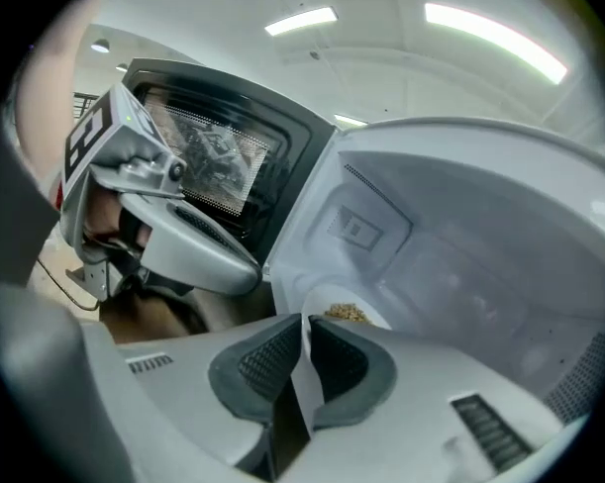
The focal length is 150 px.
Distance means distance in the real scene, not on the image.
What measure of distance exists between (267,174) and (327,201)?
0.088 meters

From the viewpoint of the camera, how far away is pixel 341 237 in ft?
0.905

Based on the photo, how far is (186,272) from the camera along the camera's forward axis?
3.12 inches

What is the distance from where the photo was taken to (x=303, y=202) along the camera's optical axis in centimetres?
19.5

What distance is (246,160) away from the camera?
0.179 m

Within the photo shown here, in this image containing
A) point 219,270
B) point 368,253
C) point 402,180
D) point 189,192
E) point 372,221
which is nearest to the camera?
point 219,270

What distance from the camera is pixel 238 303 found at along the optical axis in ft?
0.609

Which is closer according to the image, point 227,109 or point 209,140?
point 227,109

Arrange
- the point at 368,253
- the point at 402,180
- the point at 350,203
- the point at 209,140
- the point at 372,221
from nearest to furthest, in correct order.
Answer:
1. the point at 402,180
2. the point at 209,140
3. the point at 350,203
4. the point at 372,221
5. the point at 368,253

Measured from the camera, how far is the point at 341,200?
0.226 m

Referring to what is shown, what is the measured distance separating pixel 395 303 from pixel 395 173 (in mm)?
287

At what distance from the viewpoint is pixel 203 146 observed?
16.1cm

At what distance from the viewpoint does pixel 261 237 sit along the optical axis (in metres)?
0.216

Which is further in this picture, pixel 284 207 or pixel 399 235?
pixel 399 235

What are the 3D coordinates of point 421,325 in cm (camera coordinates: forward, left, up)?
(22.8, -23.7, -16.9)

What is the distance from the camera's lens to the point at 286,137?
16.1 centimetres

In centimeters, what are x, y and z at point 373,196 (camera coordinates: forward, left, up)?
(22.0, -11.4, 7.2)

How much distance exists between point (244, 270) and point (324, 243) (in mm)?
186

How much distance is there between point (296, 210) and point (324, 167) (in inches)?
2.62

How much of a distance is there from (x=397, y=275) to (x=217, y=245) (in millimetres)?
361

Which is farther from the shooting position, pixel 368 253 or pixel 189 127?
pixel 368 253

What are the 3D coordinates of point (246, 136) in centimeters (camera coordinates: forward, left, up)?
(16.2, 7.3, 13.5)

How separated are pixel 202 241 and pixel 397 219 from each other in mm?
315
